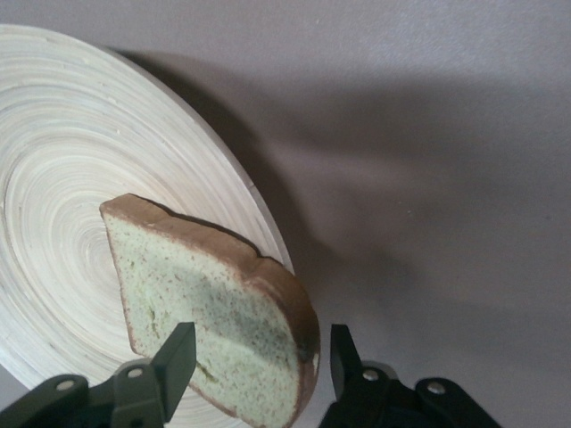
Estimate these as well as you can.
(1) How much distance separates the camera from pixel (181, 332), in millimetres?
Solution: 145 mm
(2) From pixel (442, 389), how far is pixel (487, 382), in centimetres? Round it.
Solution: 12 cm
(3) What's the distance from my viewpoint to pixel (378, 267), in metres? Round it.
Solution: 0.19 m
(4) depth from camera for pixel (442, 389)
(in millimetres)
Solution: 102 mm
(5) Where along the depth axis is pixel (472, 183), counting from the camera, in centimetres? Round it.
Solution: 16 cm
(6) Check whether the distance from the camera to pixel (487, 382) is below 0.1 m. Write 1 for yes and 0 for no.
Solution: 0
